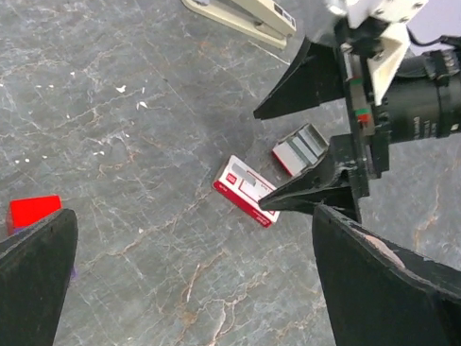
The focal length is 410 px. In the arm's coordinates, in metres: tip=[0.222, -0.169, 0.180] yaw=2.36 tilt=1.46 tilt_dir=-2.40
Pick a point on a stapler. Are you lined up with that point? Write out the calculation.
Stapler: pixel (260, 19)
Where the gripper would land if lowered vertically: (86, 317)
Offset right in the image ≈ 0.158 m
Offset up in the image ≈ 0.369 m
Image right, in the arm's axes = (cos(yaw), sin(yaw)) = (cos(2.36), sin(2.36)) = (-0.710, 0.704)
Image up, in the arm's axes = (-sin(yaw), cos(yaw)) = (-0.704, -0.710)
Move = offset right * image right + offset up * image up = 0.158 * (-0.710, 0.704) + 0.369 * (-0.704, -0.710) = (-0.372, -0.151) m
Goal = tip + move = (0.222, -0.169) + (-0.372, -0.151) = (-0.150, -0.320) m
Length of the move = sqrt((-0.372)^2 + (-0.151)^2) = 0.401 m
Lined up (within 0.02 m)? 0.401 >= 0.02, so no
